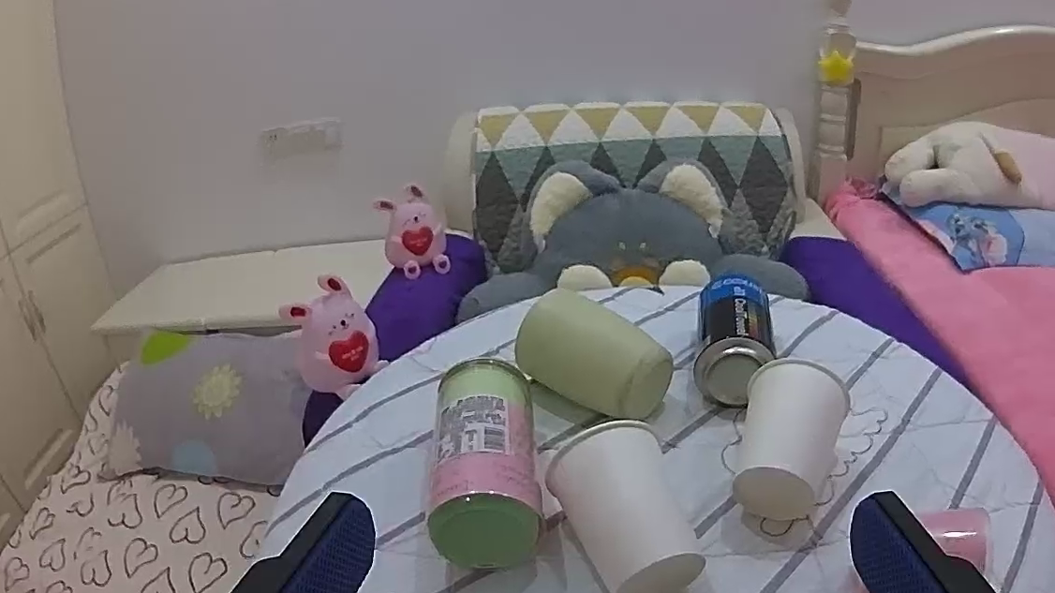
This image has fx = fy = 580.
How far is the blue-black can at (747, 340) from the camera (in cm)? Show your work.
Actual size ≈ 5.5 cm
Opposite edges: (700, 337), (774, 343)
Apparent size = √((774 - 700)² + (343 - 337)²) = 74 px
Depth = focal length · actual size / apparent size = 580 · 5.5 / 74 = 43.1 cm
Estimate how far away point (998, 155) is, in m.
1.00
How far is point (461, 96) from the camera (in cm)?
118.9
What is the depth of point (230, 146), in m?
1.22
